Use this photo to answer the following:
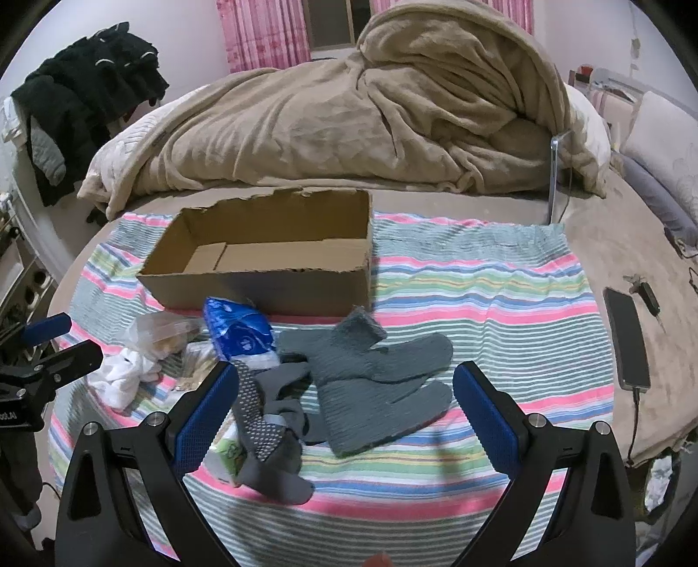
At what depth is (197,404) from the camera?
76mm

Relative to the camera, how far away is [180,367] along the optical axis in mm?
231

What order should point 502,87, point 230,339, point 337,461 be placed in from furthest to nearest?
point 502,87 > point 230,339 > point 337,461

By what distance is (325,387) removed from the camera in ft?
0.59

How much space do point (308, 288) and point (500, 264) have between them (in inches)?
8.68

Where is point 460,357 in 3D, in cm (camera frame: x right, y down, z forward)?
(9.8, 6.1, 20.8)

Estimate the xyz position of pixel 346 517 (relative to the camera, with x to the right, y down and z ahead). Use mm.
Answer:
(1, 140, 118)

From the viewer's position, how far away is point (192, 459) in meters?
0.06

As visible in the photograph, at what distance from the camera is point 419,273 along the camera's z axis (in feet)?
0.90

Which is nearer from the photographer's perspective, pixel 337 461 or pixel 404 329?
pixel 337 461

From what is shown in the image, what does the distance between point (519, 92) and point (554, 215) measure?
0.24 m

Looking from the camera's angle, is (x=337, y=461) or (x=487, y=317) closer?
(x=337, y=461)

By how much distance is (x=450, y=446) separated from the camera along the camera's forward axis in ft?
0.51

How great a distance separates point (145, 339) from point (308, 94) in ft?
1.66

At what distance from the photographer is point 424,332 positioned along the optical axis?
0.740ft

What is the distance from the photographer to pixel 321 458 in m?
0.17

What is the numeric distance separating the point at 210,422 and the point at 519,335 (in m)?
0.26
